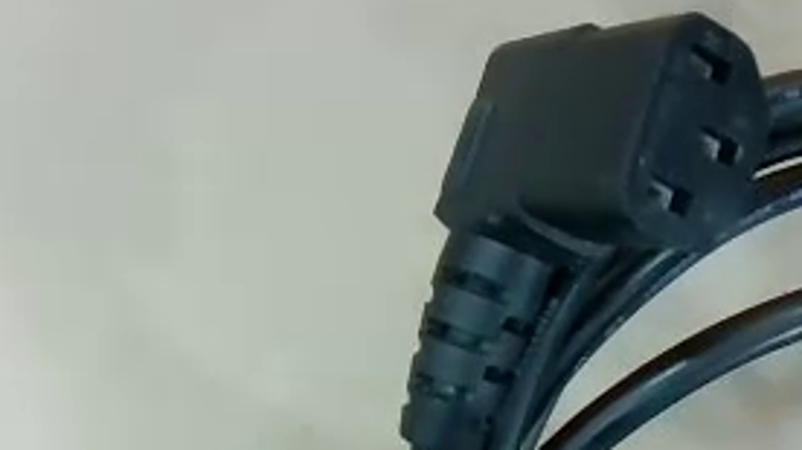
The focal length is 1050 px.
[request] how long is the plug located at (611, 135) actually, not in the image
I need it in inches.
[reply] 1.5
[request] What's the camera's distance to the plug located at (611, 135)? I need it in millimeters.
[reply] 108
